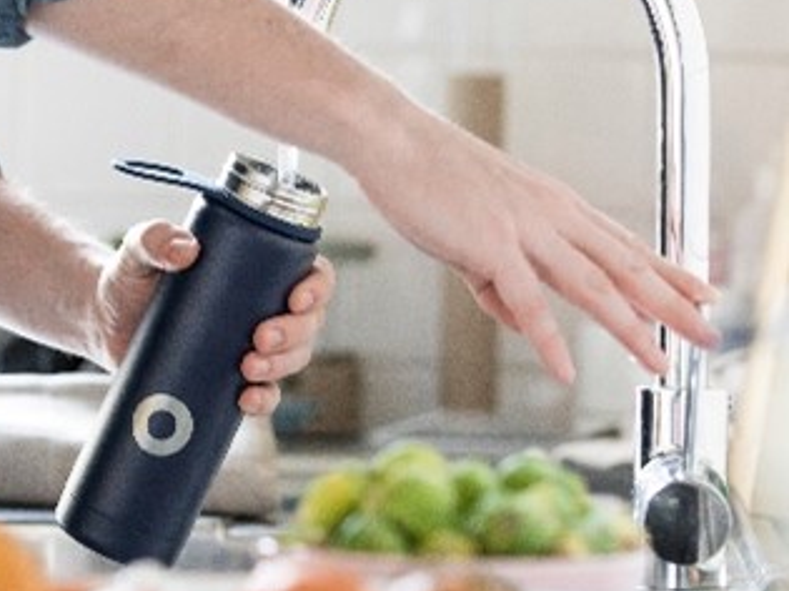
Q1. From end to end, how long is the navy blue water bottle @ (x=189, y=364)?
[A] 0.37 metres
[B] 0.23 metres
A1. [B] 0.23 metres

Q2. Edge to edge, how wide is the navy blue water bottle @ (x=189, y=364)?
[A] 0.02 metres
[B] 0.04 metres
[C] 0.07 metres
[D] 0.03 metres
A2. [C] 0.07 metres

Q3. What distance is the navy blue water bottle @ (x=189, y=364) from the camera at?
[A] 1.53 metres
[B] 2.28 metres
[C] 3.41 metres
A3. [B] 2.28 metres

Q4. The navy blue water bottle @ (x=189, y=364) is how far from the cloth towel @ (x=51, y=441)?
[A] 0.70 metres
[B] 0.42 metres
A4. [A] 0.70 metres

